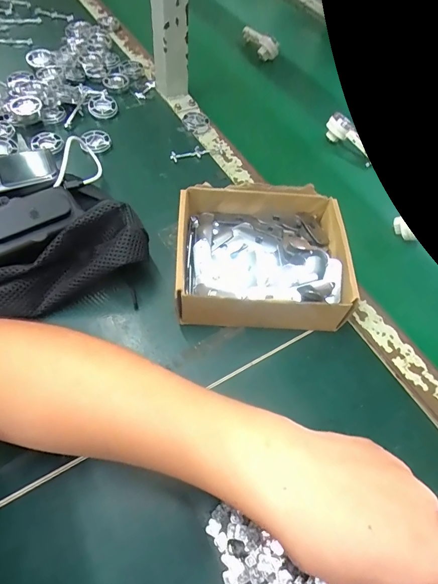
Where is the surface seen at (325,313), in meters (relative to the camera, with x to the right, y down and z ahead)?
(0.099, 0.020, 0.342)

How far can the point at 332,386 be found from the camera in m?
0.35

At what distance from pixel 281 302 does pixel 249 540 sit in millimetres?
189

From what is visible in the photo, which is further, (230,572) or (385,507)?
(230,572)

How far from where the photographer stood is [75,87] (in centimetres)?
53.9

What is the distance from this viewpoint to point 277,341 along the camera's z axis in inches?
14.36

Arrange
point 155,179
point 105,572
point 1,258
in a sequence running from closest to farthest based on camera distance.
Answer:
point 105,572 < point 1,258 < point 155,179

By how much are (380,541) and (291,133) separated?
59.8 centimetres

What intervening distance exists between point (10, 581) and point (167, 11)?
62.6cm

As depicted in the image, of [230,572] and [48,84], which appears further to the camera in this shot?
[48,84]

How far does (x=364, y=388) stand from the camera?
0.35m

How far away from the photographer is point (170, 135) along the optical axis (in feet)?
1.72

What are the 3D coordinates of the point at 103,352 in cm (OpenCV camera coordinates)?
(-7.9, 4.1, 25.0)

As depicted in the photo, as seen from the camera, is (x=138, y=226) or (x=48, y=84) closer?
(x=138, y=226)

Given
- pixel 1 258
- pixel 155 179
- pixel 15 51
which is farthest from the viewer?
pixel 15 51

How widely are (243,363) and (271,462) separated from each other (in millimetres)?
158

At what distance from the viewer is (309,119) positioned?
24.37 inches

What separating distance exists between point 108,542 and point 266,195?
0.34 m

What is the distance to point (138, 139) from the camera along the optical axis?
51.7 cm

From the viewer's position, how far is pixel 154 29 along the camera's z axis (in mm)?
519

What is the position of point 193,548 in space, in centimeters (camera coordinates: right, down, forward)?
(-1.9, 19.0, 27.2)

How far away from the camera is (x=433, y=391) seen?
34.7 centimetres

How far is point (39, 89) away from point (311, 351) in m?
0.51
